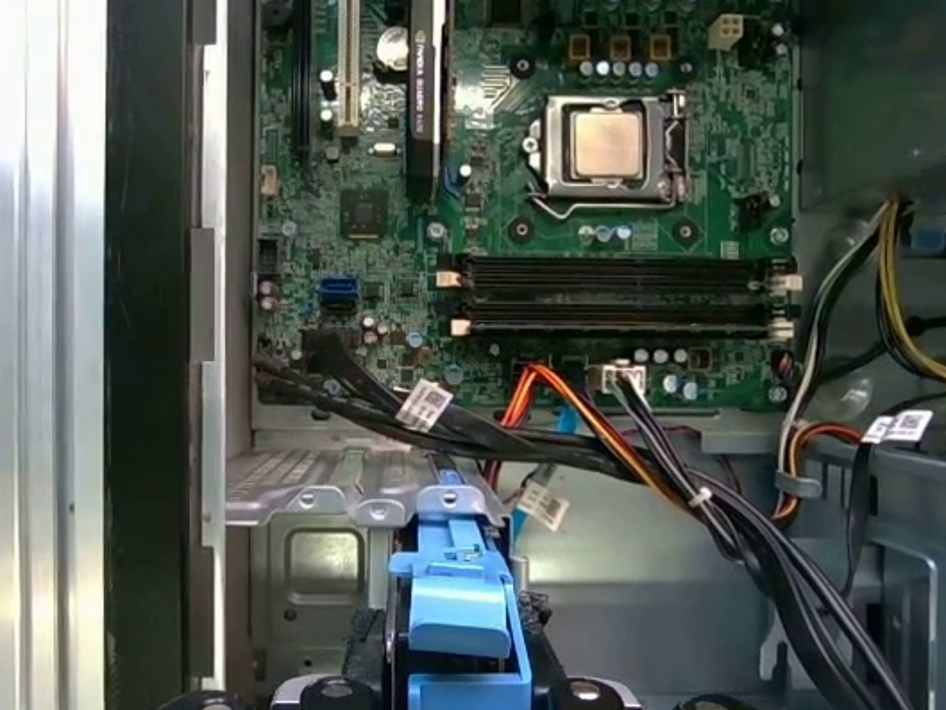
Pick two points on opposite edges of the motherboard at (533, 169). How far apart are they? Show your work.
Physical size ≈ 24.6 cm
Endpoints: (258, 169), (794, 169)
Size in the image = 794 - 258 = 536 px
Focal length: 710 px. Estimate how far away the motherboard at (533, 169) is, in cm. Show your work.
Depth = focal length × physical size / size in the image = 710 × 24.6 / 536 = 32.6 cm
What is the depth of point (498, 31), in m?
0.320
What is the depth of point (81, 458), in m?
0.335
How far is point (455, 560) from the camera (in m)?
0.152
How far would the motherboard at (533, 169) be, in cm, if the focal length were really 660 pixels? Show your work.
Depth = focal length × physical size / size in the image = 660 × 24.6 / 536 = 30.3 cm
